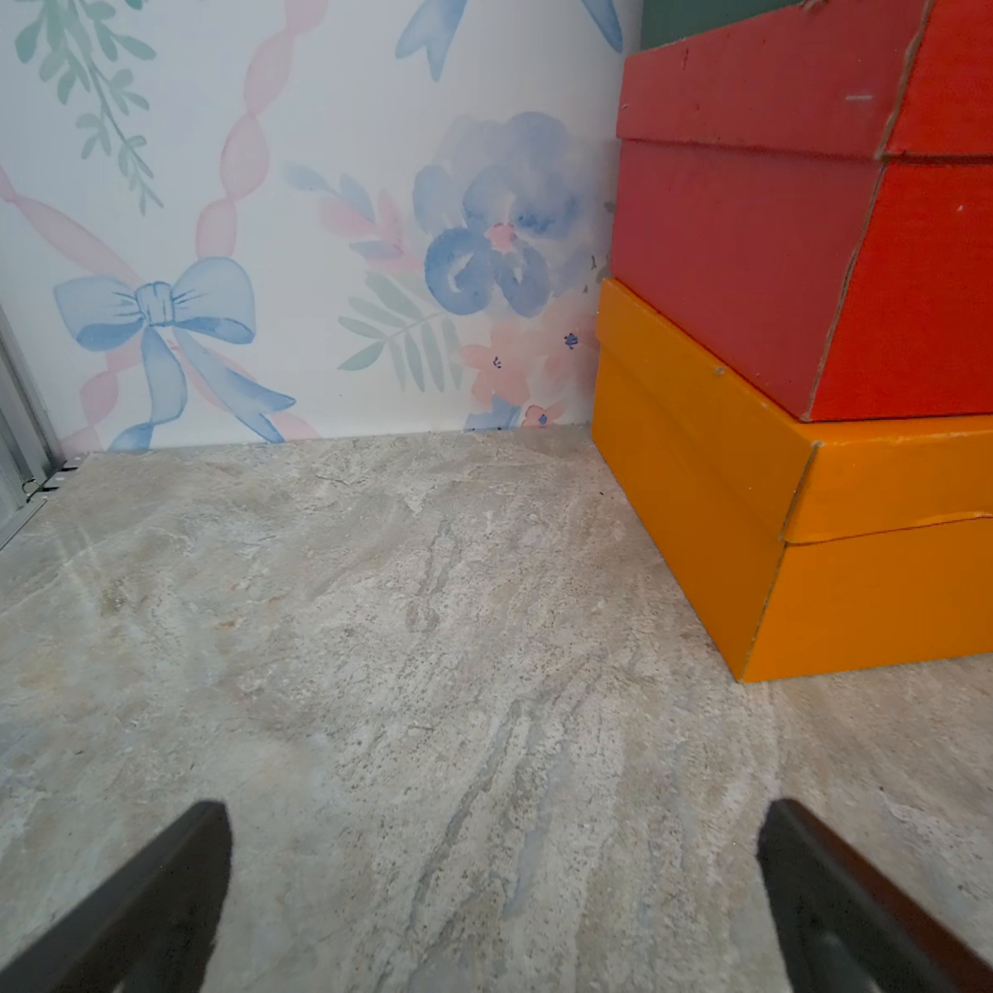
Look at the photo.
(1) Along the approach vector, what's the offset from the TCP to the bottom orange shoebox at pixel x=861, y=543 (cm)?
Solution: 12.4 cm
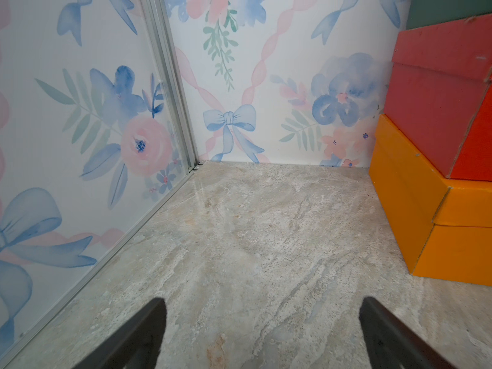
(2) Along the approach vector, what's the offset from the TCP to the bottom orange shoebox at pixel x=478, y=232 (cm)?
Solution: 9.6 cm
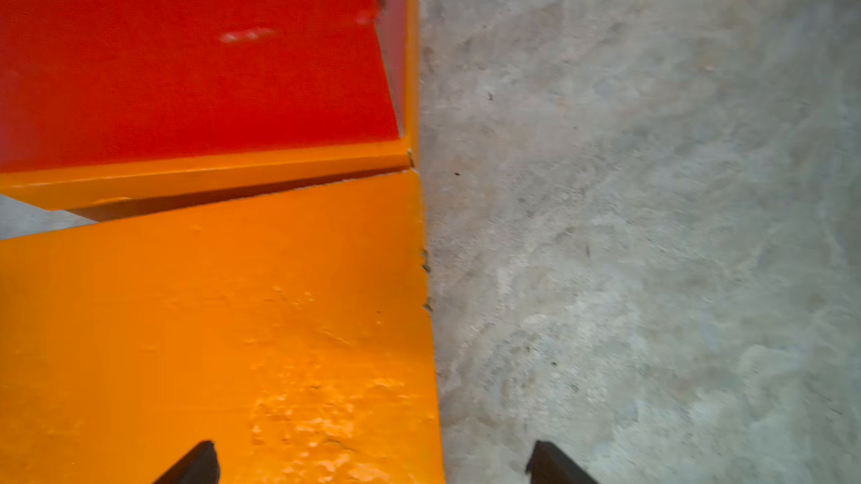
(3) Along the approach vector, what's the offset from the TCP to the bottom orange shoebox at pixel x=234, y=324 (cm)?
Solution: 8.9 cm
